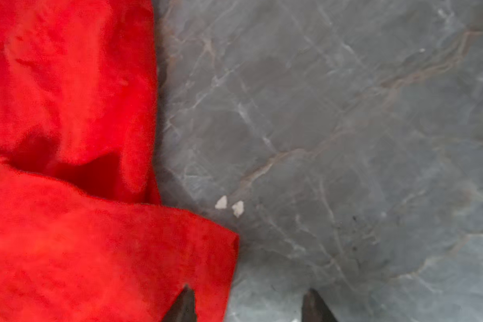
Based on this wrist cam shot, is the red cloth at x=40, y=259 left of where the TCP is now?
yes
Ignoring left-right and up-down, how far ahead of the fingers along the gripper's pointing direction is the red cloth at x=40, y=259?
The red cloth at x=40, y=259 is 0.9 in ahead.
